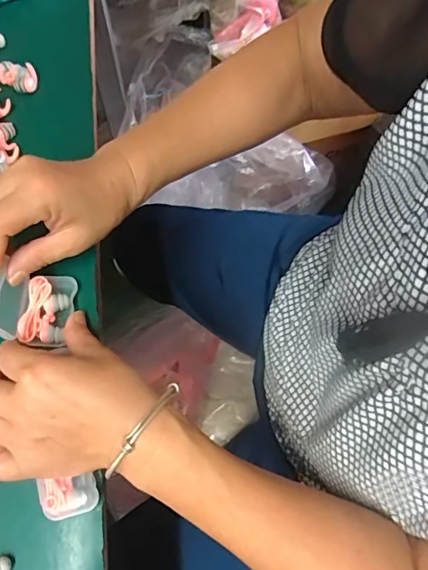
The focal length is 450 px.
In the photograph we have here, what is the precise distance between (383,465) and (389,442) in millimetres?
17

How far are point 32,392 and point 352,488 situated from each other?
0.218 meters

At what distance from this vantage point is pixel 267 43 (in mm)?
380

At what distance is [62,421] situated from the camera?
23.8 centimetres

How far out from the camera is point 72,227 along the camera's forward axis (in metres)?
0.303

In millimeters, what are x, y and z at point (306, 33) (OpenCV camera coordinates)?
(62, -176, 372)

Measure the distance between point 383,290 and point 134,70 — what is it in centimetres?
68.3

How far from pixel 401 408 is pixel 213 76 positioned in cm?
27.9

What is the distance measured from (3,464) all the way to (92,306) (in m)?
0.129

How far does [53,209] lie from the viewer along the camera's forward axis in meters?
0.285

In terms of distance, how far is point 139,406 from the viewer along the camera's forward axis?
0.245m

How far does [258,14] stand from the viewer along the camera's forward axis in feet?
2.474

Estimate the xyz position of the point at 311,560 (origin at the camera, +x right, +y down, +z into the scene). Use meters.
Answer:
(0.050, 0.153, 0.232)

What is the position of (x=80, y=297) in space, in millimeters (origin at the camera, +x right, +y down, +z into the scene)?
(-105, 16, 332)

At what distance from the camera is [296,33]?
0.375 metres

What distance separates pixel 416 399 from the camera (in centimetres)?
24.8

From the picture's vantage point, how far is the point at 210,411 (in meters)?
0.518
